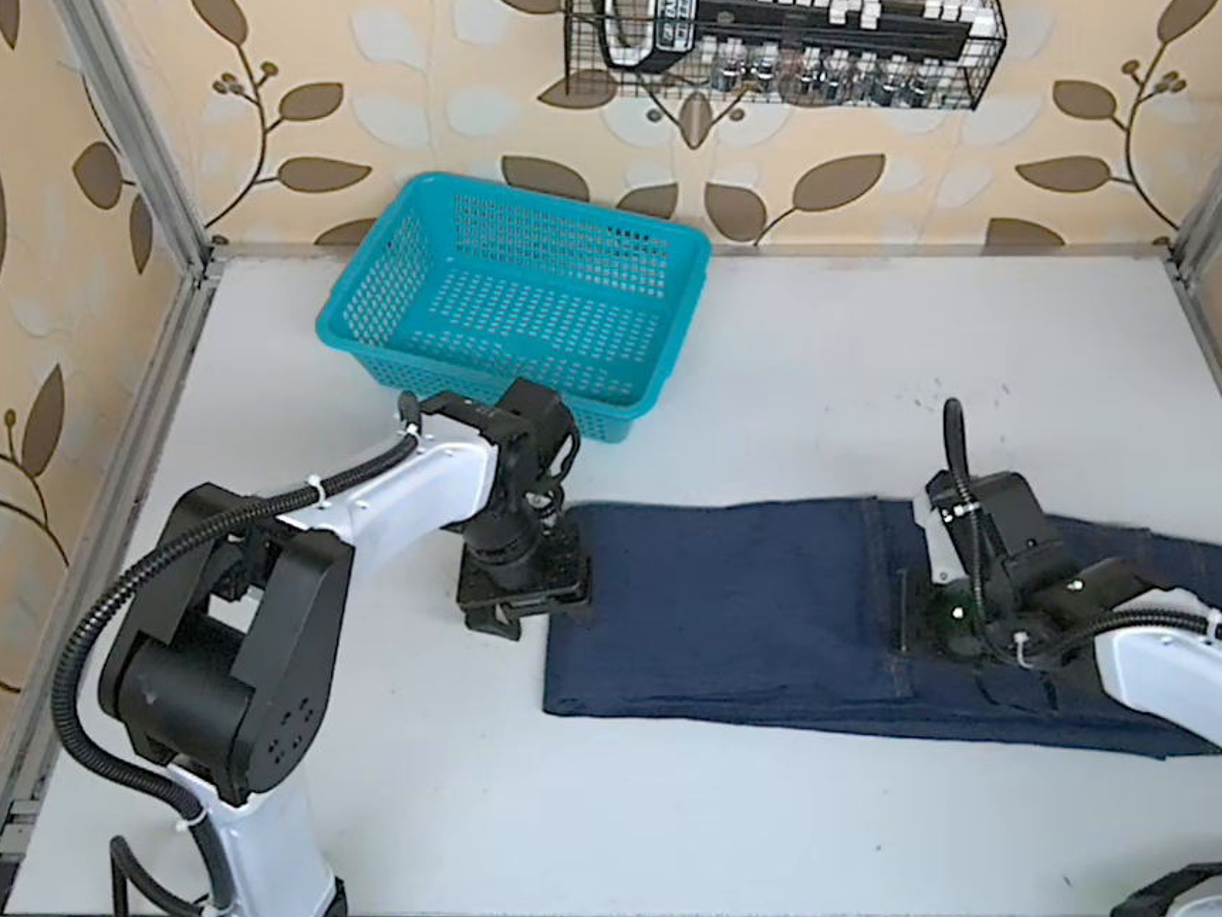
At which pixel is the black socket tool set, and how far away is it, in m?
(782, 30), 0.860 m
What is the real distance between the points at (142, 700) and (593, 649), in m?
0.46
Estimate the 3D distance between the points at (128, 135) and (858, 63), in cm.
76.7
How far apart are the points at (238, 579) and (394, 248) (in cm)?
64.1
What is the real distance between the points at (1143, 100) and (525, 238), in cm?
67.6
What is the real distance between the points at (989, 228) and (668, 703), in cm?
69.9
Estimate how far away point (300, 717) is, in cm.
51.1
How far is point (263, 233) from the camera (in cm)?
125.4
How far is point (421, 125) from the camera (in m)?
1.12
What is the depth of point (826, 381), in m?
1.12
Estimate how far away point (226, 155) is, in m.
1.17
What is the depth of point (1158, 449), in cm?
106.4
